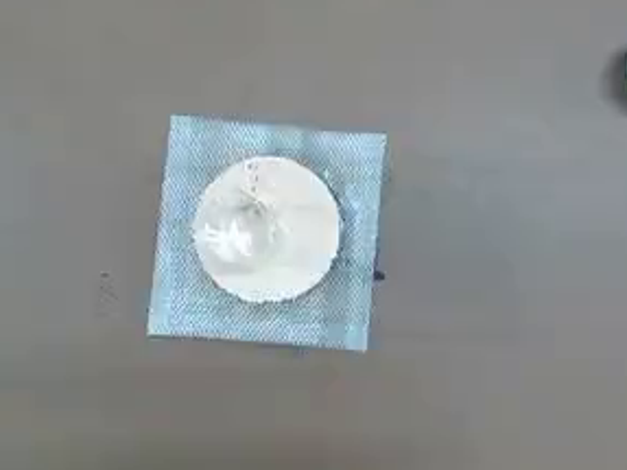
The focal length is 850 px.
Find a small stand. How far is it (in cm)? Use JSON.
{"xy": [269, 228], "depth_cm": 48.0}
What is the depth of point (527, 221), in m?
0.617
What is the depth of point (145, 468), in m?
0.616
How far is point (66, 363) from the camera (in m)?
0.616
